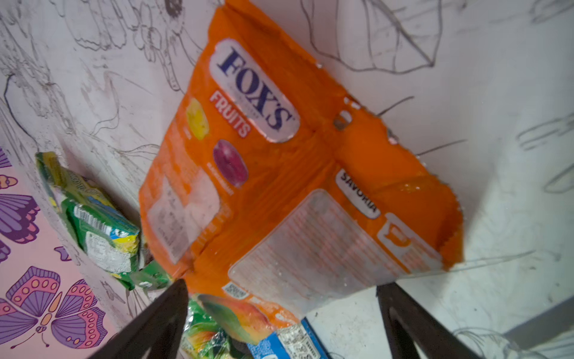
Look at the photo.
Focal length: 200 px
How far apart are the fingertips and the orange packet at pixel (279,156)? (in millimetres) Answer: 60 mm
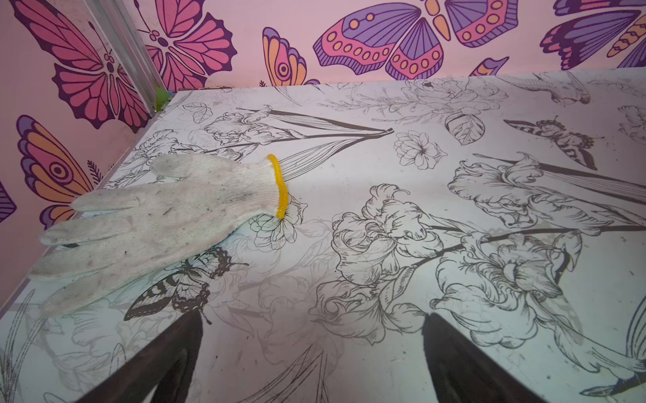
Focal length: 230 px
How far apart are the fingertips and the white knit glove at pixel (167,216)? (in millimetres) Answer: 183 mm
